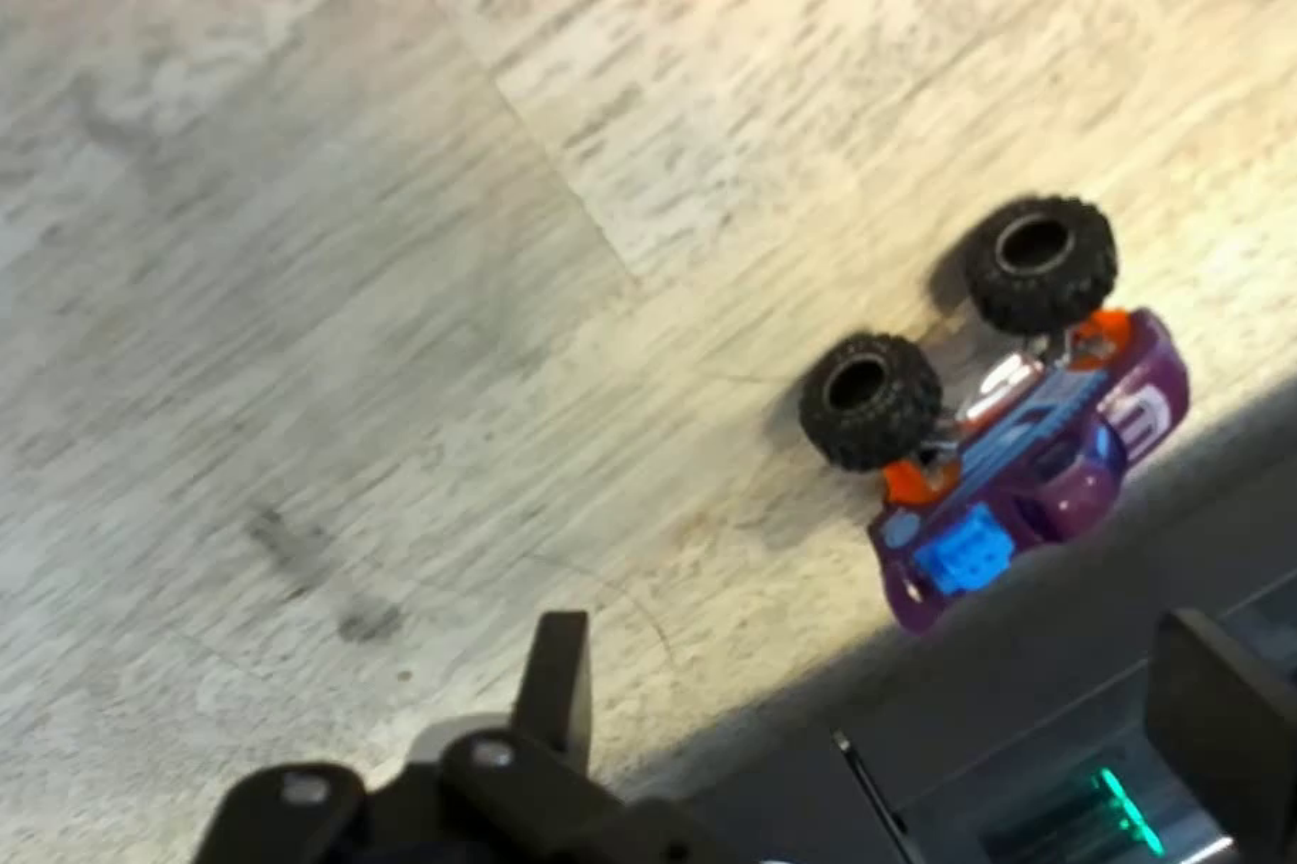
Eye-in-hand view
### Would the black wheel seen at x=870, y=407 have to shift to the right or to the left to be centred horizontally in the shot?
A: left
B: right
A

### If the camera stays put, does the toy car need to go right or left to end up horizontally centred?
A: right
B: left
B

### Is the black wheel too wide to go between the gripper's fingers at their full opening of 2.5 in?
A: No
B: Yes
A

